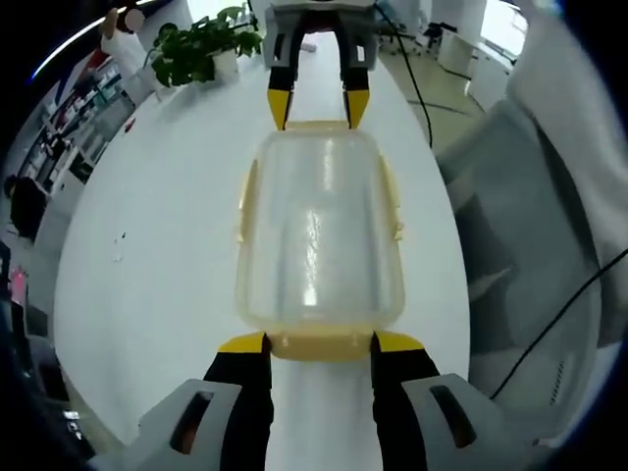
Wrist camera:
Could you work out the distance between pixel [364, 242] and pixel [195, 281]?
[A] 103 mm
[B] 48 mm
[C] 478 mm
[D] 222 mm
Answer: D
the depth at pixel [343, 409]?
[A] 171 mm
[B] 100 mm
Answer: A
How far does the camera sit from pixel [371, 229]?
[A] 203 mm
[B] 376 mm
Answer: A
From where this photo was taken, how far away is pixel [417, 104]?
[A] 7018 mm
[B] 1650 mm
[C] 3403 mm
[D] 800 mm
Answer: B
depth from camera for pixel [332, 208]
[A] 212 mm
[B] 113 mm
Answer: A
